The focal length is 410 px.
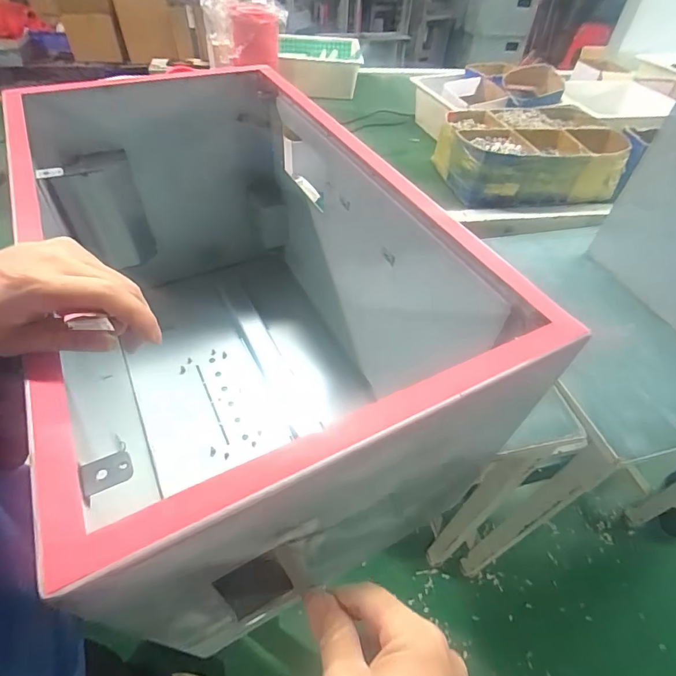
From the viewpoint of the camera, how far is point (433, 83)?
1187 millimetres

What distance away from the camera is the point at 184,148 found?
61.3 centimetres

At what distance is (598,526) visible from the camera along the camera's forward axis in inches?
46.97

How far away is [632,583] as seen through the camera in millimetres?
1072

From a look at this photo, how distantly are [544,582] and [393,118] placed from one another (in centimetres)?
138.0

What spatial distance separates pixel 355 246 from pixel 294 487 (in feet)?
1.130

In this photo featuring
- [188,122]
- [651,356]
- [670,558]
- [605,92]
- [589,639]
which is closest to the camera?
[188,122]

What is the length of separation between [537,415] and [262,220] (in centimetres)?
51.0

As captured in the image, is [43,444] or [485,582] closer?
[43,444]

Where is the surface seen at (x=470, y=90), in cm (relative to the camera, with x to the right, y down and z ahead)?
(36.5, -68.1, 112.8)

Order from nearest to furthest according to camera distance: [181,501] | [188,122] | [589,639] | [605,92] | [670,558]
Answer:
[181,501]
[188,122]
[589,639]
[670,558]
[605,92]

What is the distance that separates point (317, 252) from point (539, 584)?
1056 millimetres

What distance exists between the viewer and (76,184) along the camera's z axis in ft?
1.642

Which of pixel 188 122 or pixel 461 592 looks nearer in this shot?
pixel 188 122

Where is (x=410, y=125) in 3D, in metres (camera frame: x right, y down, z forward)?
(0.219, -0.641, 1.238)

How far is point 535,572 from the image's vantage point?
3.610 feet

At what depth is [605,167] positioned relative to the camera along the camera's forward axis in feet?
3.058

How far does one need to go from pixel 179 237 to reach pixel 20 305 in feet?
2.014

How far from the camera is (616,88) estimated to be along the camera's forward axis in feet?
4.235

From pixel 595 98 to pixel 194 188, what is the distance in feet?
4.413

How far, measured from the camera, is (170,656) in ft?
2.908

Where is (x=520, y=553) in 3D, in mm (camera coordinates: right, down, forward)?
(510, 602, 1146)
